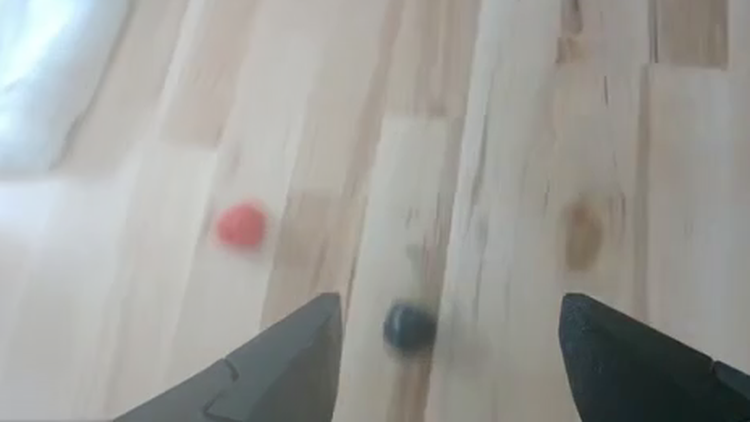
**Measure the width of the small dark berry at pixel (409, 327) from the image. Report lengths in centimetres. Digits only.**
2.5

